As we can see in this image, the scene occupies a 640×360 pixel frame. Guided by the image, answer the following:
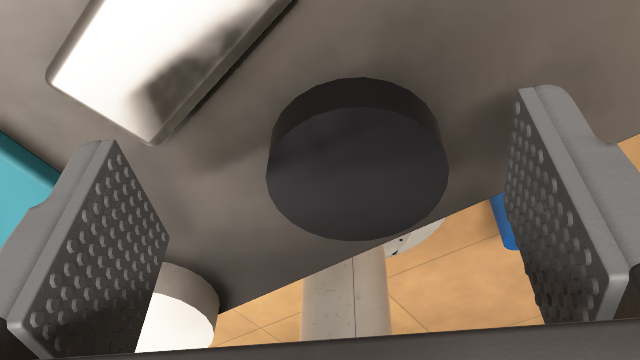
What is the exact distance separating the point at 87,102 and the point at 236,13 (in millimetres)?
49

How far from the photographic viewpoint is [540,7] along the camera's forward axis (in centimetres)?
12.3

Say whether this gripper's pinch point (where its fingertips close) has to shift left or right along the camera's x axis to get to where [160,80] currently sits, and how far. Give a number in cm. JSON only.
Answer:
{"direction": "left", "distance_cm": 4.1}

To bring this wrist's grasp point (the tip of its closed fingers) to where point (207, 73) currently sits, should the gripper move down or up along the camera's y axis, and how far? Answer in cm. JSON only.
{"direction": "up", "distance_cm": 2.5}

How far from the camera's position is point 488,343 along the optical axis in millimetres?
63

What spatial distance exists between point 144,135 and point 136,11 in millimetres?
37

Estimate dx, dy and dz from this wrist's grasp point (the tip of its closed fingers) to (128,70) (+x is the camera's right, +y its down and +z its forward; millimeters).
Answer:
(-48, -26, -4)

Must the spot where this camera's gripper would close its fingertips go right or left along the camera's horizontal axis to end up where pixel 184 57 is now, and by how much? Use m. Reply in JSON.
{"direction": "left", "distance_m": 0.033}

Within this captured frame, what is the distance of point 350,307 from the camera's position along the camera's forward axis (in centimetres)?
87.4

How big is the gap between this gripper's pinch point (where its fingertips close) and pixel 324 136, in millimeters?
10

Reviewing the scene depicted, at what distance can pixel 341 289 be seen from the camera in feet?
2.959

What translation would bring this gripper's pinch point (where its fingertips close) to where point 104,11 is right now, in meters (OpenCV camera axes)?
(-0.050, -0.037, -0.014)

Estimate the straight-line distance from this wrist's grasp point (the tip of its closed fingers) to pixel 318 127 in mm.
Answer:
12

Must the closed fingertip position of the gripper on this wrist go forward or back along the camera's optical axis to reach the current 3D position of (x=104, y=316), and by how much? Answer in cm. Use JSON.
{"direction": "back", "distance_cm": 2.0}

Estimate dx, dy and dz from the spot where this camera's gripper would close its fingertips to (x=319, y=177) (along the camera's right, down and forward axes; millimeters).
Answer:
(0, 1, 12)

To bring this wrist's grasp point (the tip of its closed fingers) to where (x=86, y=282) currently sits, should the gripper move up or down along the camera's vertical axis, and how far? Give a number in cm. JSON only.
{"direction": "down", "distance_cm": 2.3}

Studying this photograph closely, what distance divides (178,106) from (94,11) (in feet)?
0.098

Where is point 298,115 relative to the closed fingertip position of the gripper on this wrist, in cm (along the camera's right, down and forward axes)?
(-0.5, -1.5, 0.3)

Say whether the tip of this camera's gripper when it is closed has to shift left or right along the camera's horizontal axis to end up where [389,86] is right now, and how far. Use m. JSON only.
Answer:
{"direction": "right", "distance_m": 0.019}

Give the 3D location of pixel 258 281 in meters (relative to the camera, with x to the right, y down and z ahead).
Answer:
(-0.024, 0.040, 0.202)
